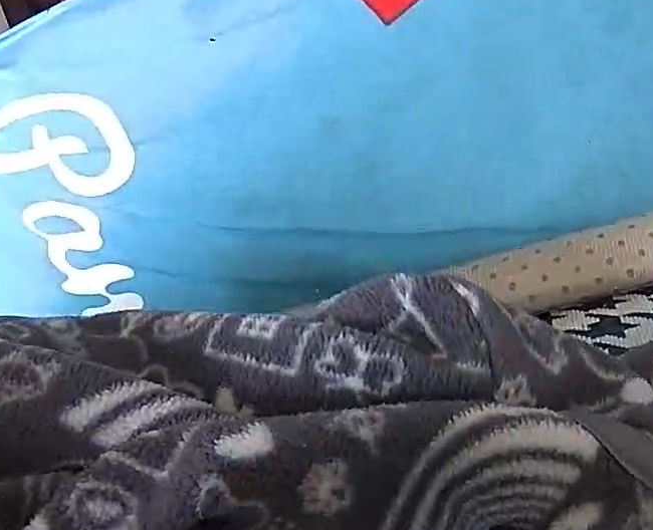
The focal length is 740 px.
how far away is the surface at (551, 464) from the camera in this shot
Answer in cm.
11.0
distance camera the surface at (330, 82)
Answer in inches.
11.8
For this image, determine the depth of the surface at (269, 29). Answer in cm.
30.0
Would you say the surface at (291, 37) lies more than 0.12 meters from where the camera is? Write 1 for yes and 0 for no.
1
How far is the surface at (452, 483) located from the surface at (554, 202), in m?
0.203
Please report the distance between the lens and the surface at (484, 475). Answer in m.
0.113
